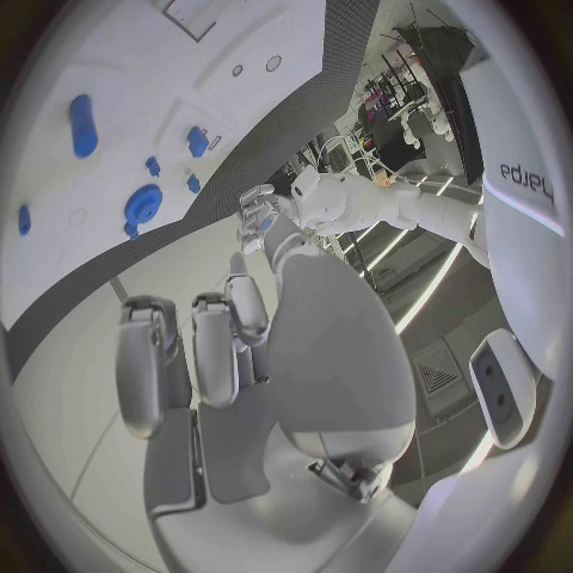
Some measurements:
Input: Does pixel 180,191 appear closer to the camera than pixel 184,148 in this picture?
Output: no
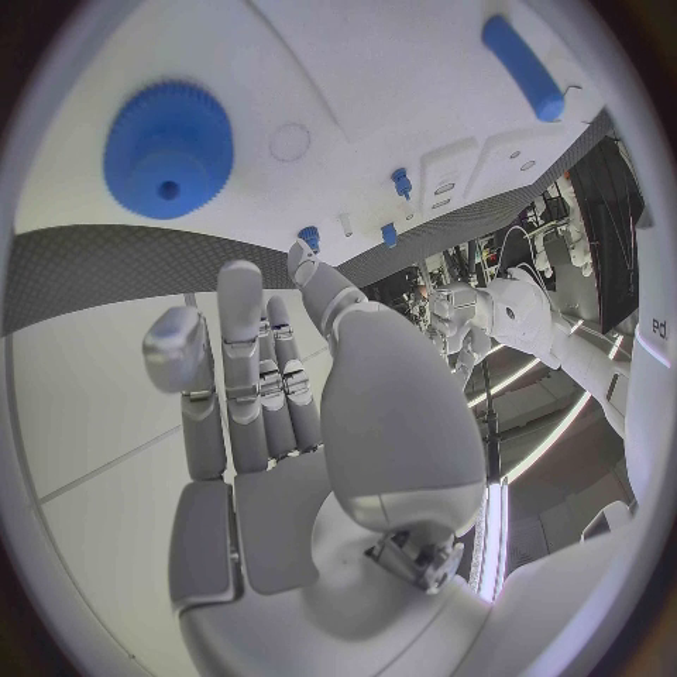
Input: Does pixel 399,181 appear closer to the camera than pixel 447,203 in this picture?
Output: yes
